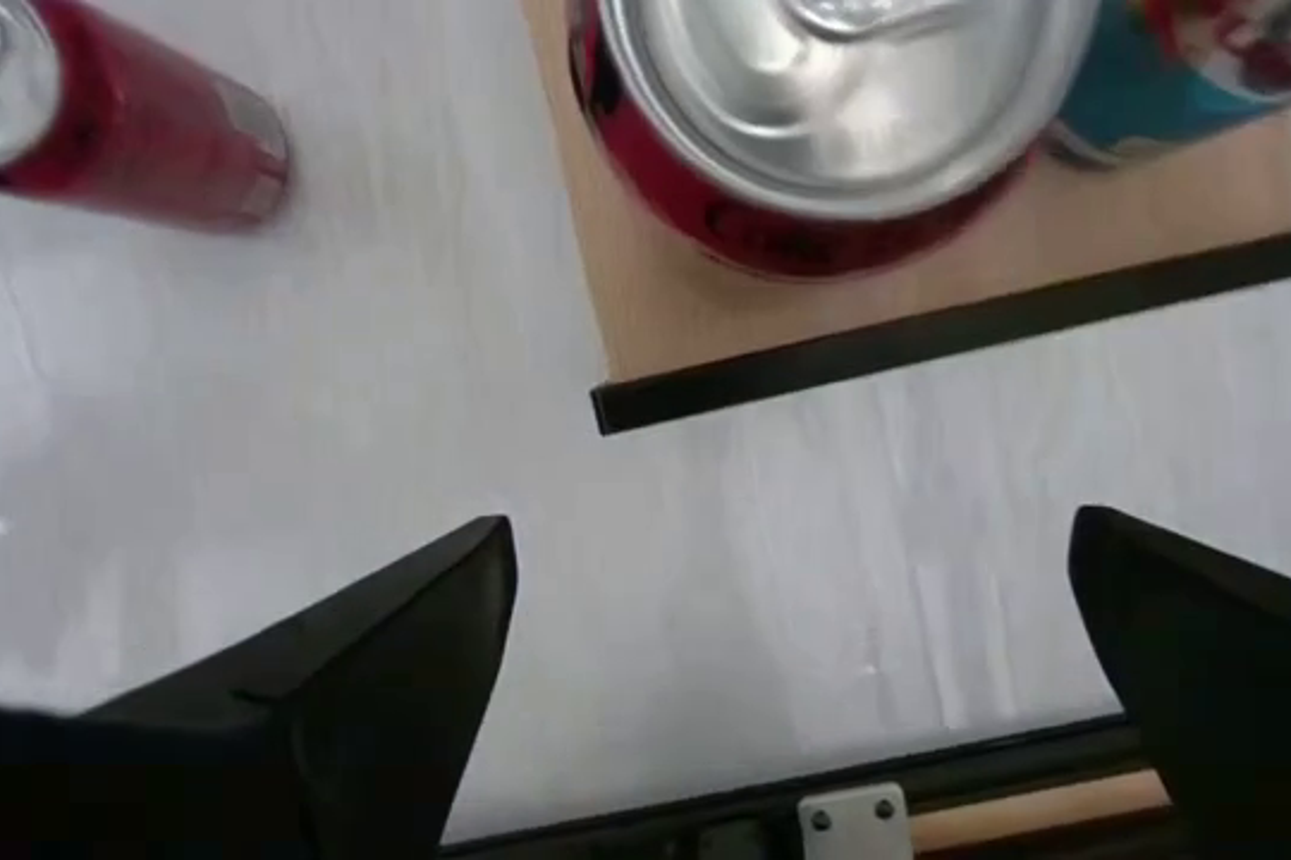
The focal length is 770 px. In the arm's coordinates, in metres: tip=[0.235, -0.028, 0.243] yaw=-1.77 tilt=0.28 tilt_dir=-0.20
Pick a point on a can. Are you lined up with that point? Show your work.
Can: pixel (106, 127)
Spot straight below the gripper: (737, 422)
Error right in the picture: about -0.197 m
Error up in the picture: about 0.099 m
Picture right, in the arm's axes = (cos(yaw), sin(yaw)) = (cos(-1.77), sin(-1.77)) = (-0.198, -0.980)
Picture up, in the arm's axes = (-sin(yaw), cos(yaw)) = (0.980, -0.198)
Move = error right * picture right + error up * picture up = -0.197 * (-0.198, -0.980) + 0.099 * (0.980, -0.198) = (0.136, 0.173) m
Target = tip + move = (0.235, -0.028) + (0.136, 0.173) = (0.371, 0.145) m
Length of the move = sqrt(0.136^2 + 0.173^2) = 0.220 m
Lined up (within 0.02 m)? 0.220 >= 0.02, so no
